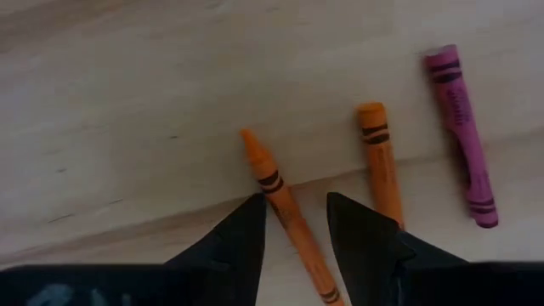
Estimate how far the orange crayon near (276, 191) sits to the left or right of the gripper tips.

Just about 0.4 inches left.

Quick one: gripper-relative move to the magenta crayon near (461, 135), all three components?

Looks like 2.3 inches right, 1.1 inches up and 0.1 inches forward.

